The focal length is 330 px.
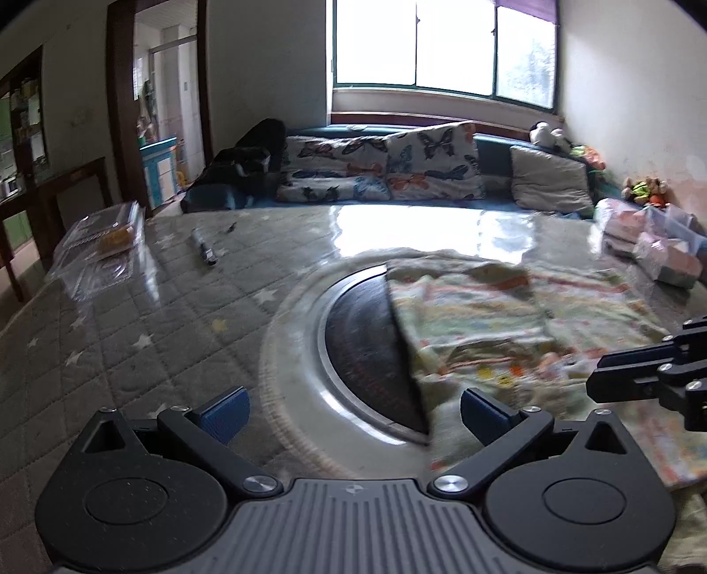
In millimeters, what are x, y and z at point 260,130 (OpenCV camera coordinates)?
(-534, -1007, 1586)

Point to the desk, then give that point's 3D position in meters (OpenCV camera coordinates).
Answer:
(155,318), at (-0.203, 0.008, 0.288)

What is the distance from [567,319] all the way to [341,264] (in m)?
0.256

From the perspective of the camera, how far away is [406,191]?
5.377ft

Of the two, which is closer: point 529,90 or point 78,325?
point 78,325

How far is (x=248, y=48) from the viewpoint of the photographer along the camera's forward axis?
1.457m

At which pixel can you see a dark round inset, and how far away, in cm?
(363, 345), 26.9 cm

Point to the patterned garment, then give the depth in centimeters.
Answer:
(508, 327), 28.1 centimeters

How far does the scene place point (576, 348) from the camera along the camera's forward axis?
245mm

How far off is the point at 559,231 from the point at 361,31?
2.580 m

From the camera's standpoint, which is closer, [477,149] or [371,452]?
[371,452]

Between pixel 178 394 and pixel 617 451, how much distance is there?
0.254 meters

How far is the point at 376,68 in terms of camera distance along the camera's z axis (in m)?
2.142

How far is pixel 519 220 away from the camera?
525mm

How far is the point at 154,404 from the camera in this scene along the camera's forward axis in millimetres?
204

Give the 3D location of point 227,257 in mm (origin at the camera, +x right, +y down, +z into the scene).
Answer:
(-165, -68, 393)

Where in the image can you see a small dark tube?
(204, 250)

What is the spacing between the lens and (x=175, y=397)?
211mm

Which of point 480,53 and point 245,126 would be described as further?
point 480,53

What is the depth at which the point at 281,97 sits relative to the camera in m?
1.676

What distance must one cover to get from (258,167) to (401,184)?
2.484ft
